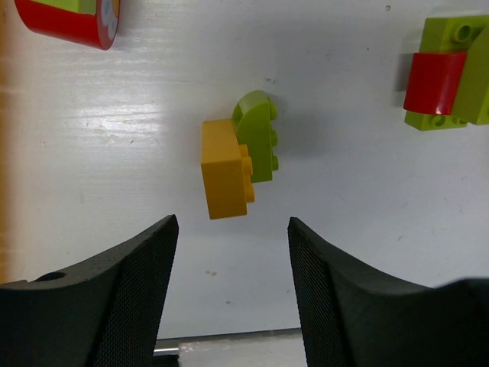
Looking from the gripper camera, is the yellow lego at pixel (226, 166) or the lime green brick at pixel (425, 122) the one farther from the fingertips?
(1) the yellow lego (2) the lime green brick
Answer:
(2)
In this image, would the lime green lego at pixel (255, 111) be right or left of the lime green brick at pixel (425, 122)?
(1) left (2) right
Answer:
(1)
